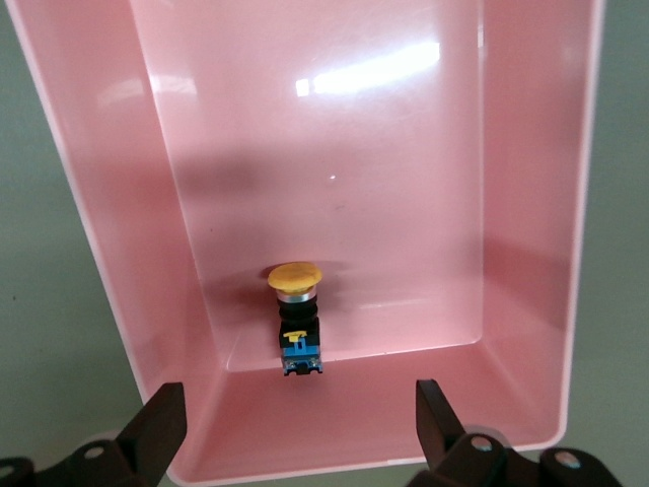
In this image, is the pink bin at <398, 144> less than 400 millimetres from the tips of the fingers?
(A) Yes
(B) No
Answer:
A
